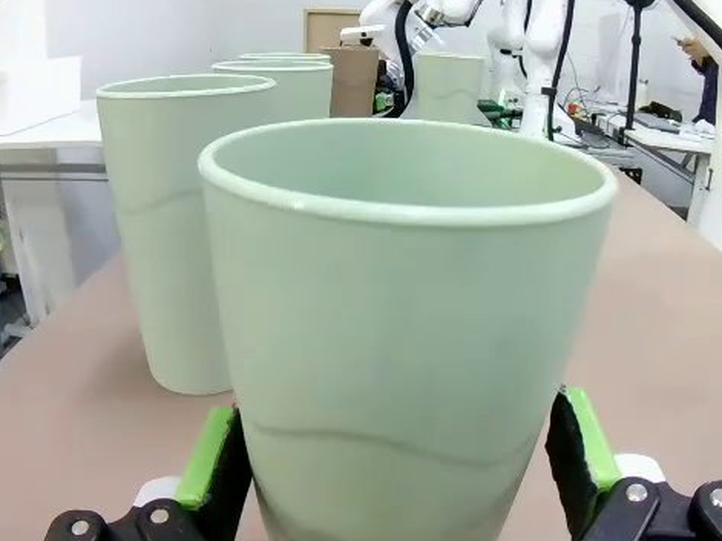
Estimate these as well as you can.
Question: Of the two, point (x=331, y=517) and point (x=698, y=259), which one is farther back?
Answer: Point (x=698, y=259)

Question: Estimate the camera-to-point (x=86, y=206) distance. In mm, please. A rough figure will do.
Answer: Around 1938 mm

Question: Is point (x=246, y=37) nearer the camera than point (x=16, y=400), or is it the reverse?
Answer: Point (x=16, y=400)

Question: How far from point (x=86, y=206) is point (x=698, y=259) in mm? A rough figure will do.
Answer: Around 2019 mm

